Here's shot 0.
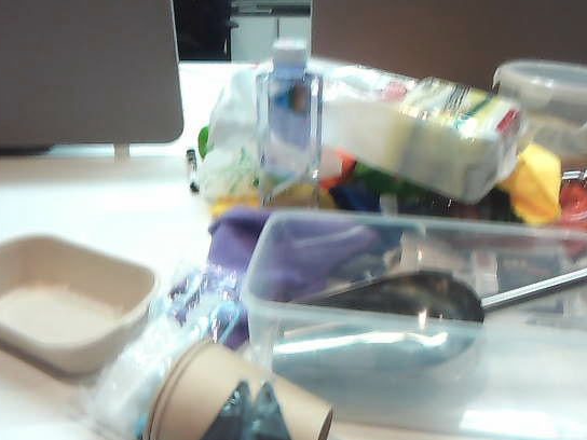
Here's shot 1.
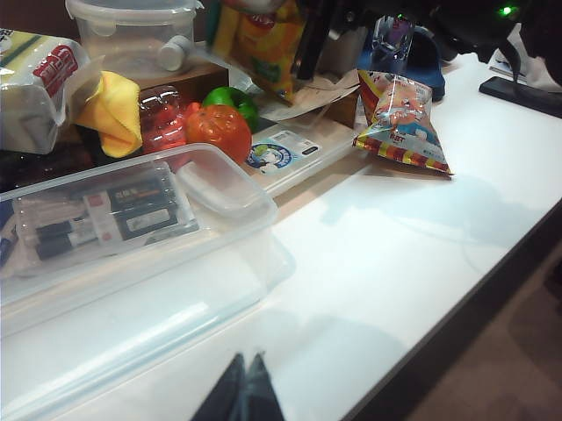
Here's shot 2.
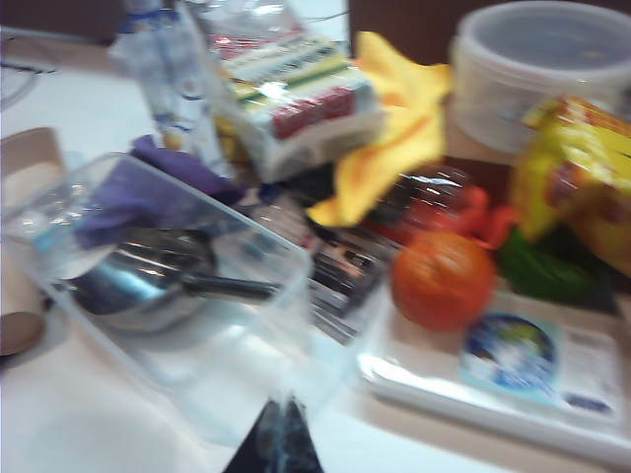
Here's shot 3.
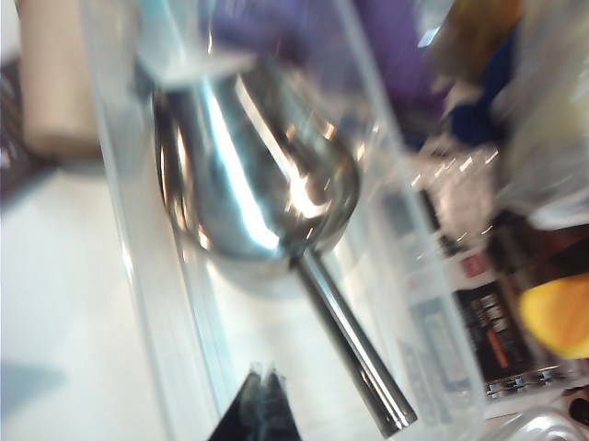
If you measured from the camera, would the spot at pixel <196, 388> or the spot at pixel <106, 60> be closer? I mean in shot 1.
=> spot at pixel <196, 388>
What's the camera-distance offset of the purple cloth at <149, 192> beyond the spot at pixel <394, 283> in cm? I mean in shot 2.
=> 15.6
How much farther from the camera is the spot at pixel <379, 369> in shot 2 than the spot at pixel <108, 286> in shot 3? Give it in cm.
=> 5.4
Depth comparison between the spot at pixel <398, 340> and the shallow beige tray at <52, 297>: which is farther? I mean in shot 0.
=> shallow beige tray at <52, 297>
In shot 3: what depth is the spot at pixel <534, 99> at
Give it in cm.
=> 18.1
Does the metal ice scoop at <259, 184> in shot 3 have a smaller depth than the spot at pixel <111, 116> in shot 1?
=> yes
